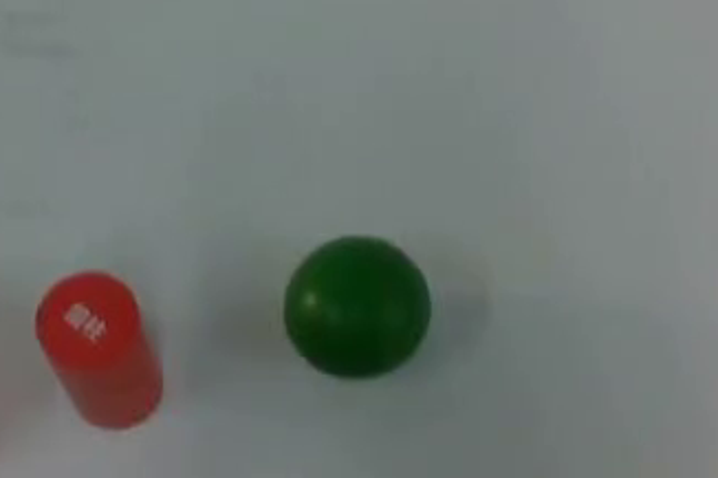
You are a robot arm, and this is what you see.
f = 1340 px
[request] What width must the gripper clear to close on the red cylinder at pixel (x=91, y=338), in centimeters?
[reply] Best guess: 2.7 cm.
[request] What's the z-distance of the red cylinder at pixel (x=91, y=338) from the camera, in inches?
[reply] The depth is 14.5 in.
